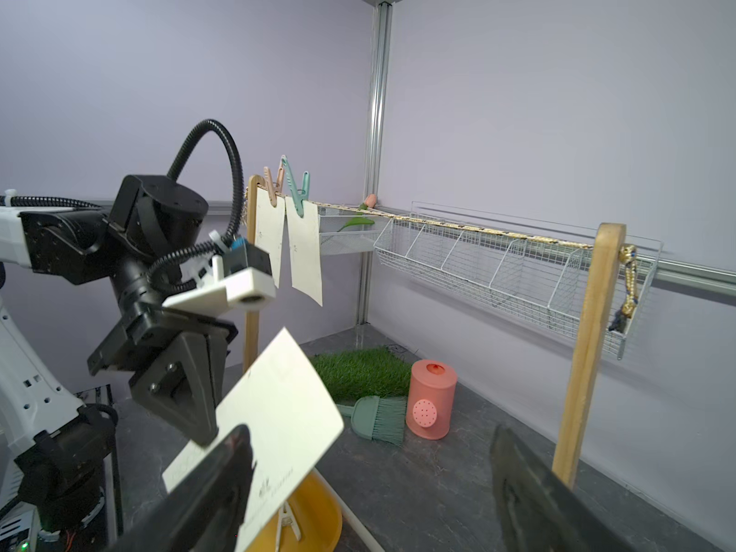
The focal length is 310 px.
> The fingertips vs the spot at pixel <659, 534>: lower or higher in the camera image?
Higher.
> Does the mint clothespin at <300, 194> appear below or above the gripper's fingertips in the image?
Above.
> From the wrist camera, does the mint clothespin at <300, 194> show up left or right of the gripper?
left
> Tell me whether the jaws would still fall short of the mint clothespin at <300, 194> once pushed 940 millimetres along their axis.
Nope.
